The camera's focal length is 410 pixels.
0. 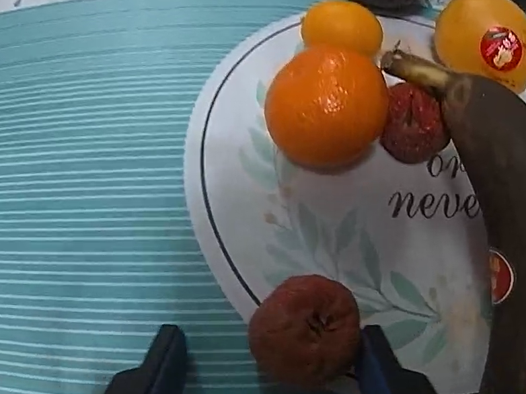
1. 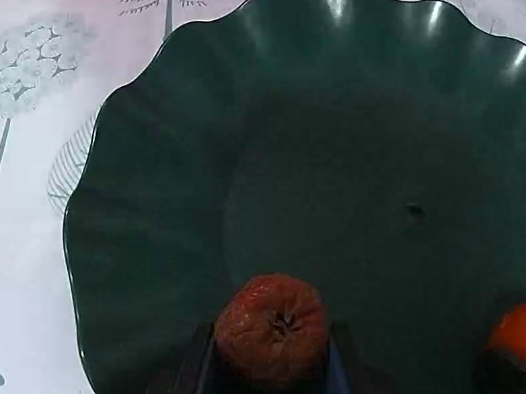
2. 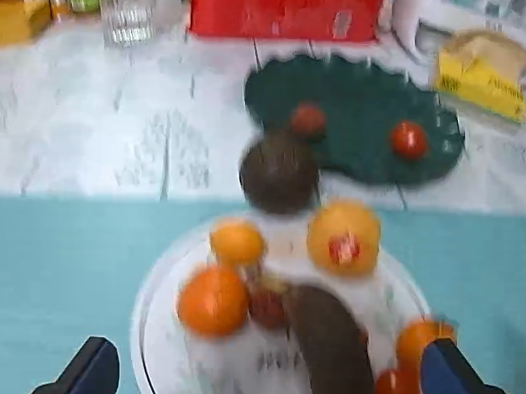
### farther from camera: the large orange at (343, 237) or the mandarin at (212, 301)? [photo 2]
The large orange is the farther one.

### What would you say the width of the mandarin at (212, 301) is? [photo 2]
About 4.3 centimeters.

